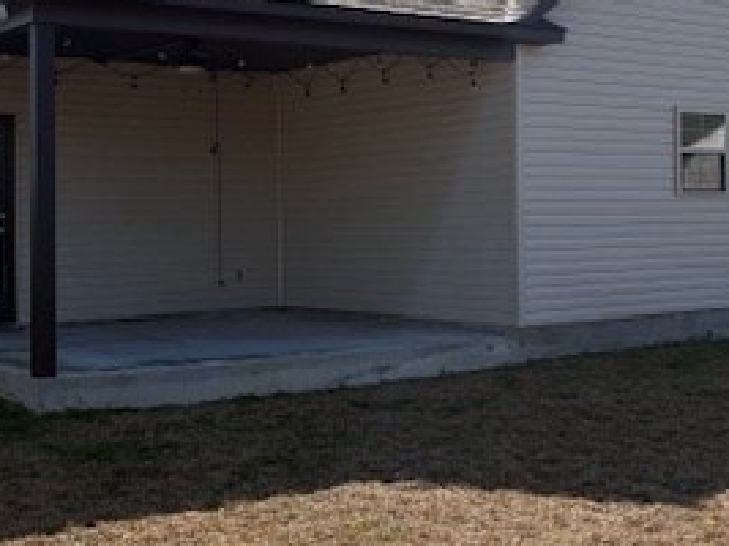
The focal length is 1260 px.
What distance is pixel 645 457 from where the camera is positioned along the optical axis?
24.8 feet

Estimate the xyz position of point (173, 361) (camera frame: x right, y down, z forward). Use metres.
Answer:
(-1.42, 0.66, 9.96)

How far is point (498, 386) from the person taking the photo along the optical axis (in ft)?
32.8

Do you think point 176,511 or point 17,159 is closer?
point 176,511

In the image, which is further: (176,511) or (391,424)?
(391,424)

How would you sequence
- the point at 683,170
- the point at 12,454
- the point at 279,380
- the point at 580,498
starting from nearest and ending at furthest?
the point at 580,498 < the point at 12,454 < the point at 279,380 < the point at 683,170

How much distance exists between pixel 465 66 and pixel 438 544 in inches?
266

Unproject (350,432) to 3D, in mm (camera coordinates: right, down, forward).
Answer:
(-76, 1036, 8419)

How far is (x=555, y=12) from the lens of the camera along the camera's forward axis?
11.4m

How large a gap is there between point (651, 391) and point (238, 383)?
313 centimetres

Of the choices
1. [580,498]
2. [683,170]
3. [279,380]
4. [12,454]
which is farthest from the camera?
[683,170]

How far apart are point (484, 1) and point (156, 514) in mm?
6301

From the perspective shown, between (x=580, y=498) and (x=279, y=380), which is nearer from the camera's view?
(x=580, y=498)

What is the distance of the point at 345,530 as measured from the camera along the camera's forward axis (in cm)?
614

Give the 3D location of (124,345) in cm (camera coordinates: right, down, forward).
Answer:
(-201, 60, 1124)

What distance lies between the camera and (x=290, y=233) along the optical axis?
48.2 ft

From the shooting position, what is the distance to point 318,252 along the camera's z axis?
1417 cm

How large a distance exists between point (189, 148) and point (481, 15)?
14.7ft

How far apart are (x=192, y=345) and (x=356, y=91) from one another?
371 cm

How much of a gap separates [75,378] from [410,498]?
3.30 meters

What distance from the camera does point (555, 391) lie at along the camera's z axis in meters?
9.72

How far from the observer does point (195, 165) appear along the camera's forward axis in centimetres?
1427

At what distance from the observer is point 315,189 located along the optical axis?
14.2m
